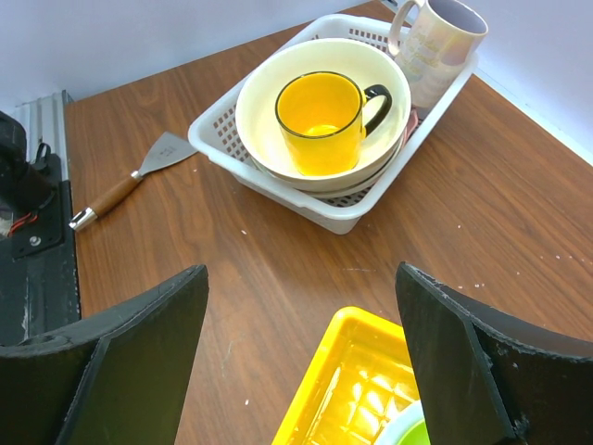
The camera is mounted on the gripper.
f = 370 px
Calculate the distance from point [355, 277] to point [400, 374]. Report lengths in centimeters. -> 12.0
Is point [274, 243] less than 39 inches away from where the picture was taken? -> Yep
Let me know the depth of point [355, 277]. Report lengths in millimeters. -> 444
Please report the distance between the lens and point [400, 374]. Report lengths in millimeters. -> 374
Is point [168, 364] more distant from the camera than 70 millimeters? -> Yep
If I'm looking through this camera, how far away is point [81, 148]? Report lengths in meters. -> 0.633
